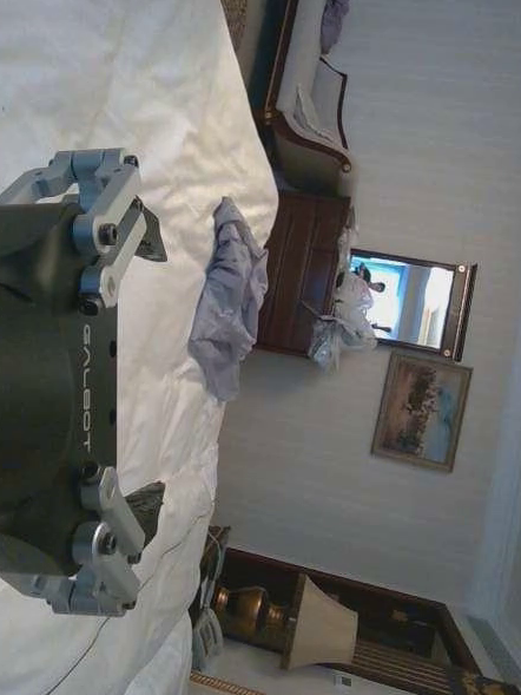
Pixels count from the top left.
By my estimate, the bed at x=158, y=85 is 73 centimeters from the camera.
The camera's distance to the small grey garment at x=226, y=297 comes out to 121 centimeters.
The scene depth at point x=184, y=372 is 119 centimeters.
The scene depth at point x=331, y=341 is 319 centimeters.
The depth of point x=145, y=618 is 103 centimeters.
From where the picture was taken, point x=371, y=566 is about 349 centimeters away.
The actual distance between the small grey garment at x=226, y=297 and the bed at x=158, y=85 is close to 56 centimeters.
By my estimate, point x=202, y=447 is 157 centimeters from the camera.
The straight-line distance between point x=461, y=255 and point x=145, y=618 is 340 centimeters.
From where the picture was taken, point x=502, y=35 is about 364 centimeters away.
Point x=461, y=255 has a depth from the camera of 357 centimeters.
